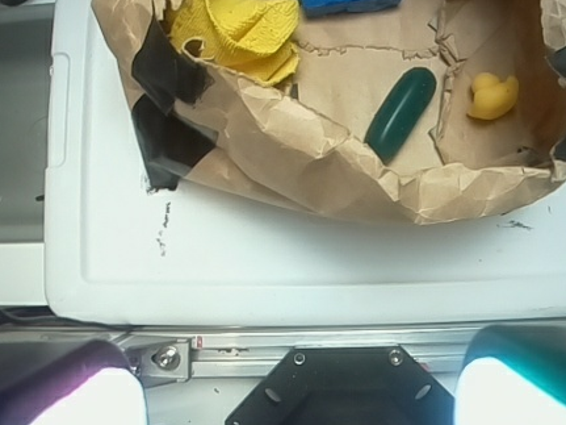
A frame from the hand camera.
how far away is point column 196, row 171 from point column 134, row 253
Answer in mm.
84

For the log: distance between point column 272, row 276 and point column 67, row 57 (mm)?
216

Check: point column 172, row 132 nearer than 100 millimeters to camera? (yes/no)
no

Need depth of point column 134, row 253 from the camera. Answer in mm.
294

